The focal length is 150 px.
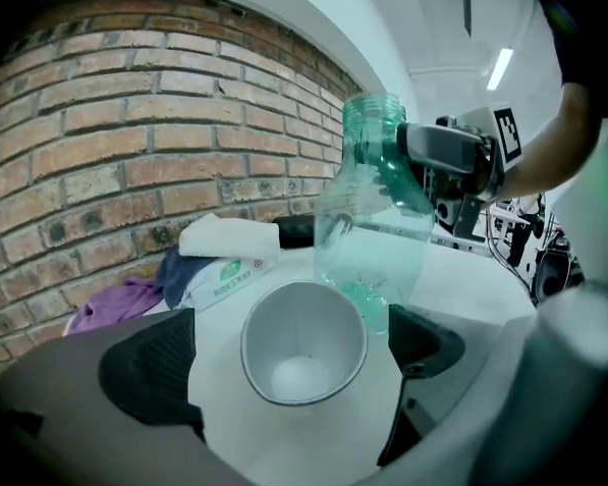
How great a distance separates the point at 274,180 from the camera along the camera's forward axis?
1.181ft

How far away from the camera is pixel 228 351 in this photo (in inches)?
5.08

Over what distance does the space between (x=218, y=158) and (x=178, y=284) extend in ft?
0.78

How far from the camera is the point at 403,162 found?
106 mm

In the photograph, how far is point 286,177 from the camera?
385mm

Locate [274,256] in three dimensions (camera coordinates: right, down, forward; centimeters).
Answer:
(-4.9, 2.2, 25.3)

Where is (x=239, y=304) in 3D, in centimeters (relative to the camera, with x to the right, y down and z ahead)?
(-8.6, 8.4, 19.2)

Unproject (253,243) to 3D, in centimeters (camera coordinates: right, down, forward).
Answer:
(-7.6, 0.0, 22.3)

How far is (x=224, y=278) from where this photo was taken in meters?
0.19

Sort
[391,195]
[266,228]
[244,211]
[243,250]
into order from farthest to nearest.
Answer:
[244,211] → [266,228] → [243,250] → [391,195]

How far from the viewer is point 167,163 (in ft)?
0.60

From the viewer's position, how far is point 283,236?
1.108ft

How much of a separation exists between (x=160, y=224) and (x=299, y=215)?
0.973ft

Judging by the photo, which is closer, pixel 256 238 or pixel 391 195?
pixel 391 195

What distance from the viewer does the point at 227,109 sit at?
226 mm

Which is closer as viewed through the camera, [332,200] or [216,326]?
[332,200]

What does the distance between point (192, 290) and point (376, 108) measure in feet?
0.89

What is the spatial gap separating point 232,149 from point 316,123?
1.012 feet

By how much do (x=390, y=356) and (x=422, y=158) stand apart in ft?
0.57

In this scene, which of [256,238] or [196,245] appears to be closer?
[196,245]

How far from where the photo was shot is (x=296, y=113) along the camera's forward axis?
35.3 centimetres

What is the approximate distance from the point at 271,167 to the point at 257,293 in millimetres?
289

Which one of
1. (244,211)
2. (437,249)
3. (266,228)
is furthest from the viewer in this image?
(437,249)
